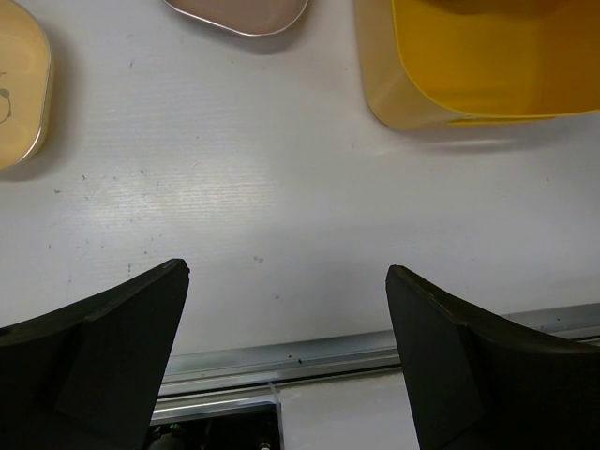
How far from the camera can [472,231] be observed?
1.226 ft

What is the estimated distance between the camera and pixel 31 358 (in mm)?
65

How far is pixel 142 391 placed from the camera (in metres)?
0.109

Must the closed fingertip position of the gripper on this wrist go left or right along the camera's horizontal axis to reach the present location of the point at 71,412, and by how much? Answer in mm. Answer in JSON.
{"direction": "left", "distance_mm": 42}

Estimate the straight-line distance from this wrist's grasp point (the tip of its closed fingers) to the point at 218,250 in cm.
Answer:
20.7

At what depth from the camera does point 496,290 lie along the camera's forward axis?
1.242ft

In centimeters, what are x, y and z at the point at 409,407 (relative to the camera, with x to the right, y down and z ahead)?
(10.8, 17.8, 36.3)

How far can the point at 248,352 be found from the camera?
0.354 m

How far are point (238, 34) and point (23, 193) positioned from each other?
23.8cm

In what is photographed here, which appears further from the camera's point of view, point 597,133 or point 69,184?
point 597,133

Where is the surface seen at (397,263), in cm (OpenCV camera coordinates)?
(9.7, 3.5, 36.5)

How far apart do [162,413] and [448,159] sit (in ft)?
1.209

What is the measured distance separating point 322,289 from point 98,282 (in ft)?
0.678

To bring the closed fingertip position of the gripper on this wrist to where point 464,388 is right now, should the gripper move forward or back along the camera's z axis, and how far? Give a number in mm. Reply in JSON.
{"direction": "back", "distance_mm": 72}

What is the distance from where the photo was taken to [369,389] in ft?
1.173

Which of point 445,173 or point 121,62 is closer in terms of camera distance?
point 121,62

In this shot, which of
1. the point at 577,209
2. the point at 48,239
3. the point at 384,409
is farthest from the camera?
the point at 577,209

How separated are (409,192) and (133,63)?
28.5 cm

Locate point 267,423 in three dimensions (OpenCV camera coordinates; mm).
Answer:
(-31, 186, 349)

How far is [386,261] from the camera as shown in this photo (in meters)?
0.364

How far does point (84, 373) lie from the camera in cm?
8.1

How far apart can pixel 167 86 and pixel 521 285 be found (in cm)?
40.4

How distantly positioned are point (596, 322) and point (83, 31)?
59.0cm

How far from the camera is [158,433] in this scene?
325 mm

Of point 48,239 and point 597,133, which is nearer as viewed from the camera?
point 48,239

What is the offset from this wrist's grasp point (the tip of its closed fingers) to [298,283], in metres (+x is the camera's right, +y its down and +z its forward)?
(0.005, 0.036, 0.204)

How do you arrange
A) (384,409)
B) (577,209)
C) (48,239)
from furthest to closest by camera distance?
(577,209) → (384,409) → (48,239)
